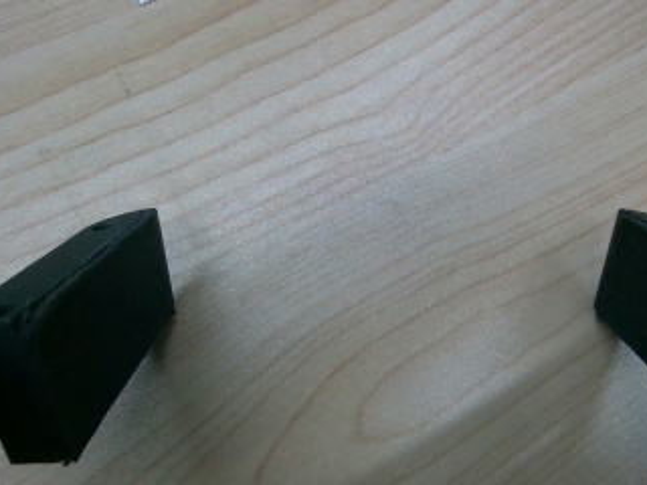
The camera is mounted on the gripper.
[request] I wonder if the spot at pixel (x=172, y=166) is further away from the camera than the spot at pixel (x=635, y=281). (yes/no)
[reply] Yes.
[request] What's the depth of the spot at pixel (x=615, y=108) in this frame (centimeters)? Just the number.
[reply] 11.2
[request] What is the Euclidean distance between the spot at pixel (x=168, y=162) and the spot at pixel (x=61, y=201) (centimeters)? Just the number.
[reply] 2.6
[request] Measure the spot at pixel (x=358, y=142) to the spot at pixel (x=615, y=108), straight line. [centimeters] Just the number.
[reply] 7.1
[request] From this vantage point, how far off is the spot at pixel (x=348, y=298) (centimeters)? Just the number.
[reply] 9.7
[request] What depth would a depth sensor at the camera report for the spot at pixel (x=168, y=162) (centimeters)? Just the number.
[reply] 11.1
